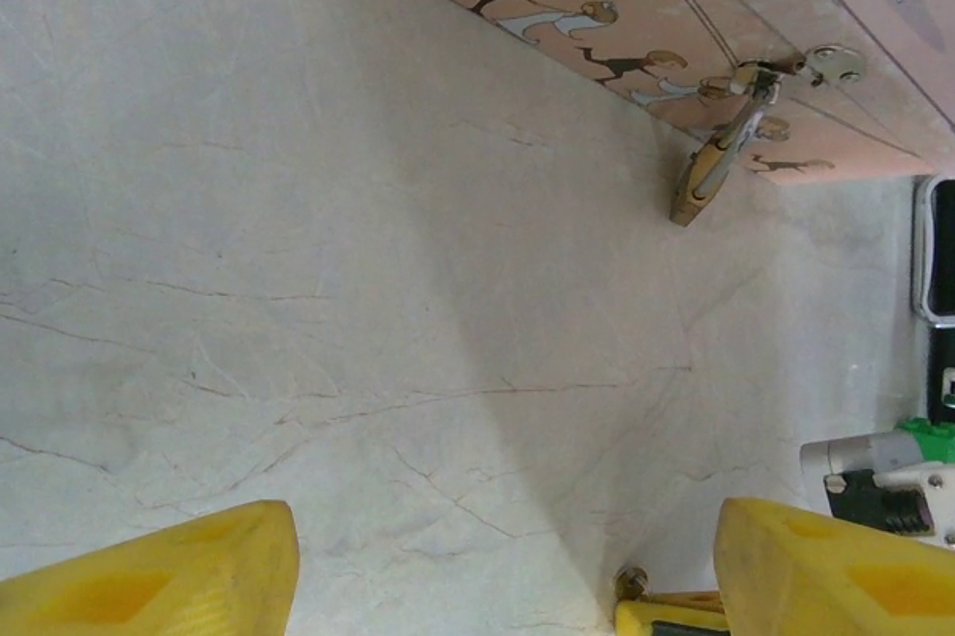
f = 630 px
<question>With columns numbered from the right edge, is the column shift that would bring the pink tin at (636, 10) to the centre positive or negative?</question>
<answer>positive</answer>
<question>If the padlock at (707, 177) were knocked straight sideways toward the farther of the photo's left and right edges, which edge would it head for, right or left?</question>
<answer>left</answer>
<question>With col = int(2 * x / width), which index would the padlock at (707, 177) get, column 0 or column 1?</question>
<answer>column 1</answer>
